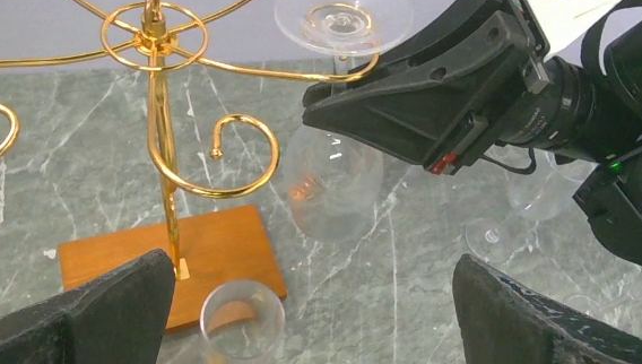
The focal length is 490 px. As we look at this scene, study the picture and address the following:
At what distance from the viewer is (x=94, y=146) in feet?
1.97

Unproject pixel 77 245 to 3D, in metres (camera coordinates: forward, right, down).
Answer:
(0.503, -0.250, 0.066)

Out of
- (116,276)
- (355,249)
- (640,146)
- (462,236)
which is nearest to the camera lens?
(116,276)

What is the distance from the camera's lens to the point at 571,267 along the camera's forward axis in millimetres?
657

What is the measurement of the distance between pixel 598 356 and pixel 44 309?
0.10 meters

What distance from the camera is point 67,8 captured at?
1.971 feet

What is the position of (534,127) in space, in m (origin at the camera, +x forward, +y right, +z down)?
(0.284, 0.125, -0.032)

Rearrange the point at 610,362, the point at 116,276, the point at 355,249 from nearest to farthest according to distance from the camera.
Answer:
the point at 610,362 < the point at 116,276 < the point at 355,249

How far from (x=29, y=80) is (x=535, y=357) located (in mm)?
704

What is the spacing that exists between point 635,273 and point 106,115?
757mm

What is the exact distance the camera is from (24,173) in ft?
1.83

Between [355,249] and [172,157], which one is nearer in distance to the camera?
[172,157]

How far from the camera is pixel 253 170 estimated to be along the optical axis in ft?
2.07

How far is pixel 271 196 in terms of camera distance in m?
0.62

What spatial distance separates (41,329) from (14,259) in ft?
1.62

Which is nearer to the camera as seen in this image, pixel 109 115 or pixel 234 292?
pixel 234 292

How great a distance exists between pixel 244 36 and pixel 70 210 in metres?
0.34

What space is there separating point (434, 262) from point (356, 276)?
0.355 ft

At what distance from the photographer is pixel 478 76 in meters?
0.25

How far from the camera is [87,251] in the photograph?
1.646 ft

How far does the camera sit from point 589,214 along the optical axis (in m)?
0.31

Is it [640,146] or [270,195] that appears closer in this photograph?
[640,146]

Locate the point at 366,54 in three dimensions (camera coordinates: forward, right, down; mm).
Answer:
(258, 24, -66)
